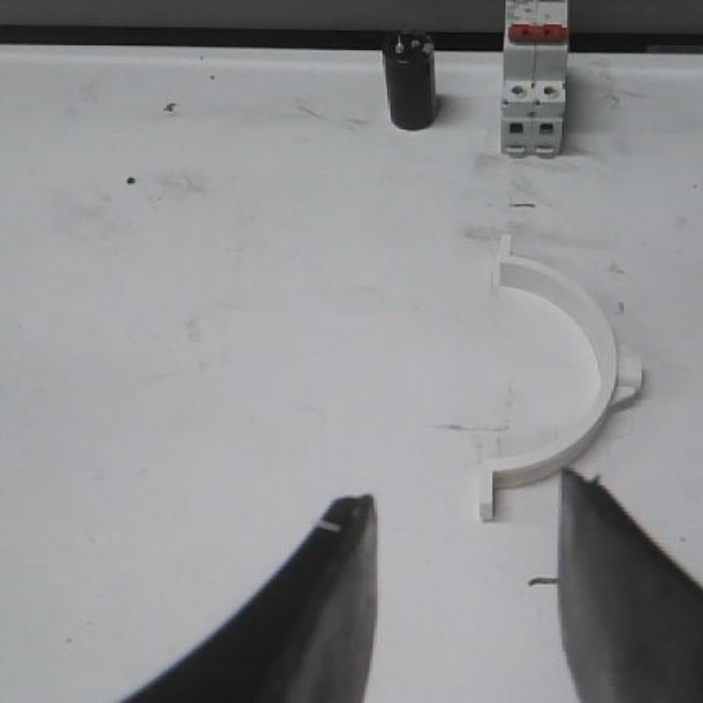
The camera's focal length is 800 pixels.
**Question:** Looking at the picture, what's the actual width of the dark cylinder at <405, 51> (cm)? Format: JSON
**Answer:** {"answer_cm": 2.7}

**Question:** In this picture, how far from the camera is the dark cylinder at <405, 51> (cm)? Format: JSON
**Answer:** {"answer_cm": 45.6}

